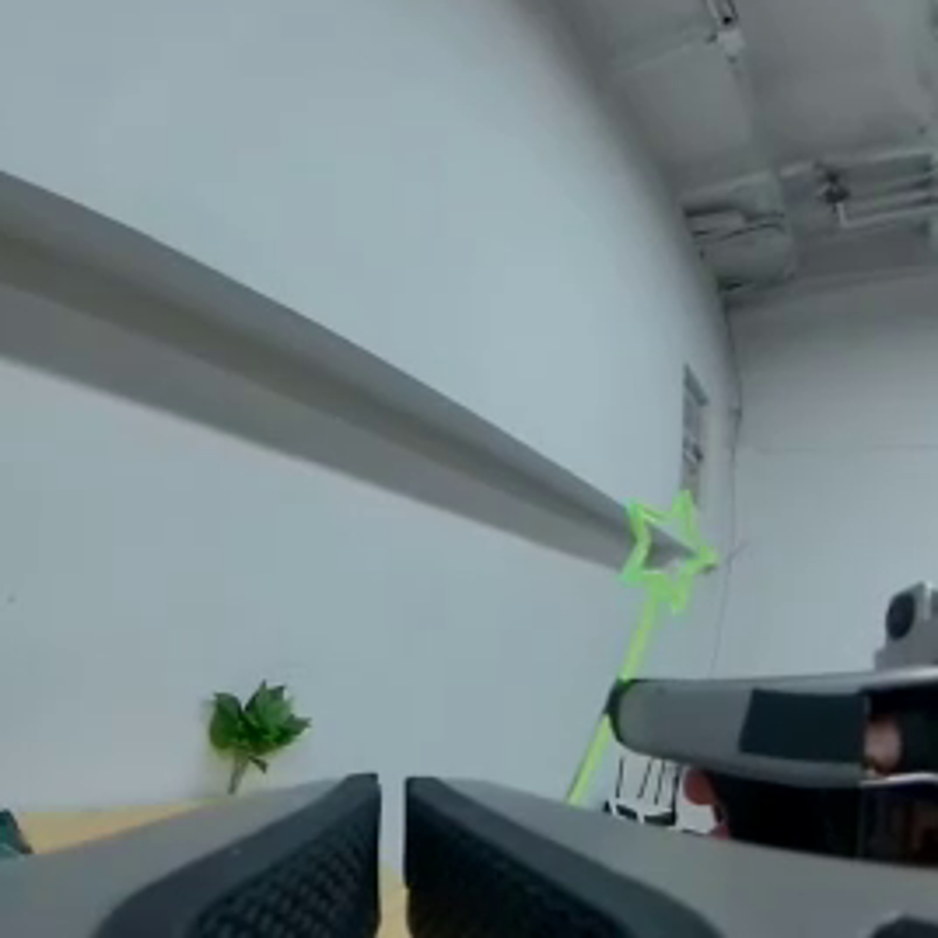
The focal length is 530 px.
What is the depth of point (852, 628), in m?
2.081
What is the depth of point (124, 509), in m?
0.721
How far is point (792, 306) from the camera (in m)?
2.647
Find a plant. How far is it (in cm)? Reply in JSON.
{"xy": [257, 726], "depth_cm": 83.7}
